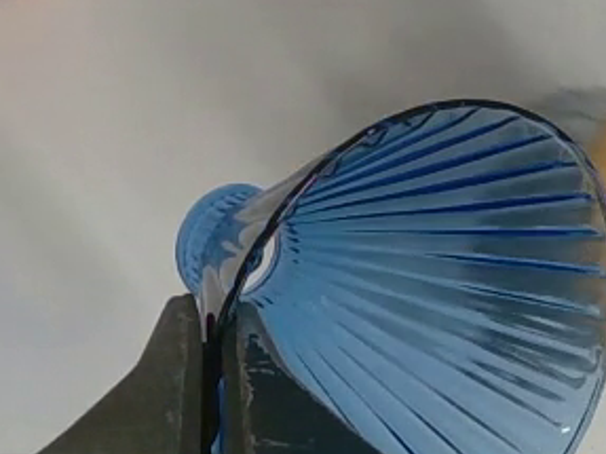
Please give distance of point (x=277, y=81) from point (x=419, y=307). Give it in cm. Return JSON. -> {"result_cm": 19.8}
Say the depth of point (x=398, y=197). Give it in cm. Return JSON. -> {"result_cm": 17.4}
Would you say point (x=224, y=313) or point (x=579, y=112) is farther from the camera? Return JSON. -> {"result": "point (x=579, y=112)"}
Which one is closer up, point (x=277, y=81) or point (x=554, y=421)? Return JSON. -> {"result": "point (x=554, y=421)"}
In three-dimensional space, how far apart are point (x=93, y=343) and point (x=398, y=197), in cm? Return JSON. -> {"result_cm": 20.6}
